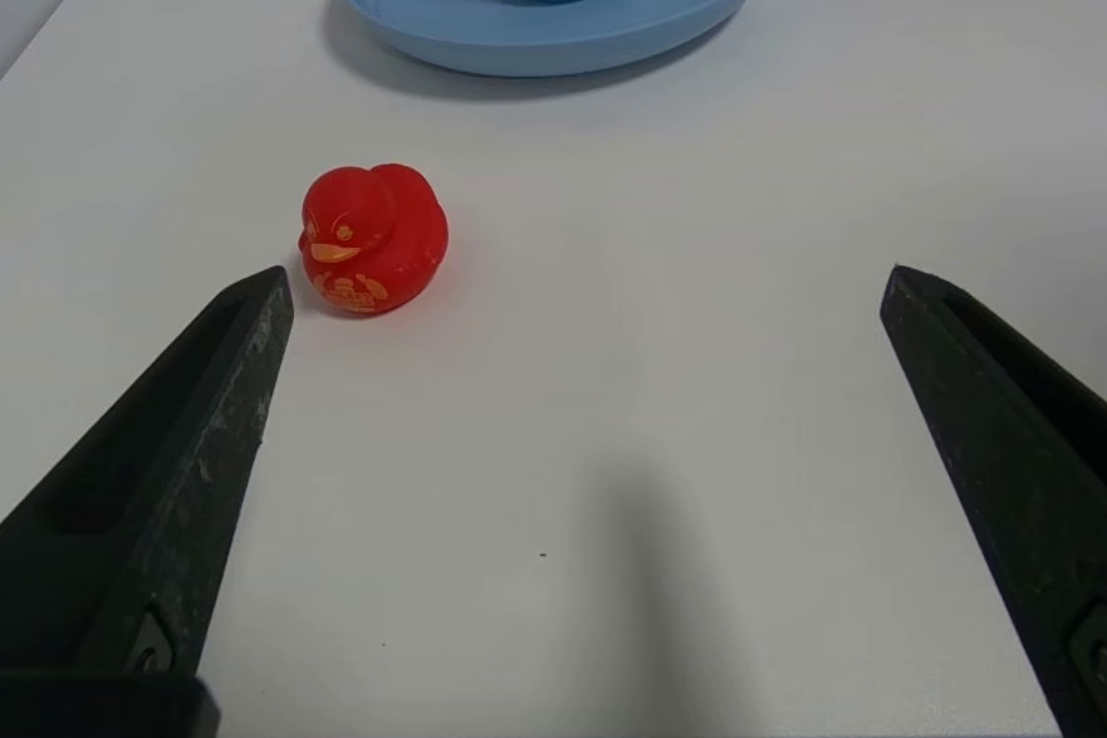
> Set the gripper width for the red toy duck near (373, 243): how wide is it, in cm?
Around 4.4 centimetres.
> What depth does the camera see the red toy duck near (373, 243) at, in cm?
Around 23.3 centimetres.
